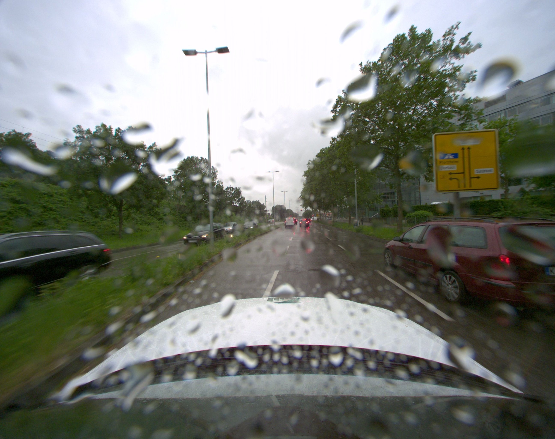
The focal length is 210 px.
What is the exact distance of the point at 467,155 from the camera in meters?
9.22

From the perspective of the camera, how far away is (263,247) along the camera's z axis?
37.8ft

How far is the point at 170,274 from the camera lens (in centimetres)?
497

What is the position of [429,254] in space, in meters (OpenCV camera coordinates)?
(3.05, 0.73, 4.27)

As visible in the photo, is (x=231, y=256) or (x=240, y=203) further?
(x=240, y=203)

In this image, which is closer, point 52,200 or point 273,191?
point 52,200

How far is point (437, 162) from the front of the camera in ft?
30.7

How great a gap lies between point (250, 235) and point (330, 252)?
8.09m

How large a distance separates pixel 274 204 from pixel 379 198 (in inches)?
699

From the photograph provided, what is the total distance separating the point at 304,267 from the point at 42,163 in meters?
57.9

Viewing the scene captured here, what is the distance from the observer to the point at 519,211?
14.6 meters

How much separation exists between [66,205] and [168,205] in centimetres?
2015

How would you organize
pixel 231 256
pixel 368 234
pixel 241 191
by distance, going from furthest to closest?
pixel 241 191, pixel 368 234, pixel 231 256

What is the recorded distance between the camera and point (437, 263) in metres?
4.02

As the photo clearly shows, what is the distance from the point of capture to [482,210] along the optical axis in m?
26.4

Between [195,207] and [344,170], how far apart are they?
2370 centimetres

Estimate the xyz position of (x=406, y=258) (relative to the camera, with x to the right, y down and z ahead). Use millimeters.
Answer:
(3064, 982, 5091)

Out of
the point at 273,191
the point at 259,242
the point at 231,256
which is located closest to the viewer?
the point at 231,256

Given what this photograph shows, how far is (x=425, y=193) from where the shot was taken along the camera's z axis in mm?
9860

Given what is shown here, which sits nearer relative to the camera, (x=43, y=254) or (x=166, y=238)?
(x=43, y=254)

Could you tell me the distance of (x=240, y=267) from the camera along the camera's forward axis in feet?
22.2

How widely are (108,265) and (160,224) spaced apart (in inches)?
1061

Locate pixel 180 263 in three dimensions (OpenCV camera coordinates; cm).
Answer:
(-261, 115, 540)
